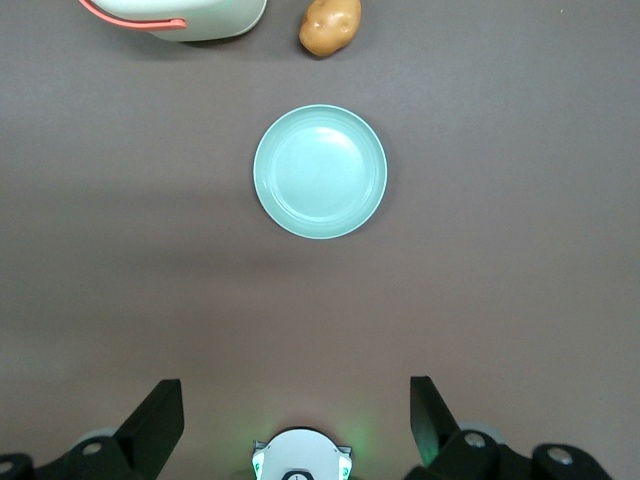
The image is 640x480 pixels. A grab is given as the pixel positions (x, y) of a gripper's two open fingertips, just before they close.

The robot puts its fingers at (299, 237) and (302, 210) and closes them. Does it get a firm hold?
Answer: Yes

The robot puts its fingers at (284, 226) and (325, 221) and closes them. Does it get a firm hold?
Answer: No

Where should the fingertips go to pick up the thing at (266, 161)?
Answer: [[294, 241], [315, 206]]

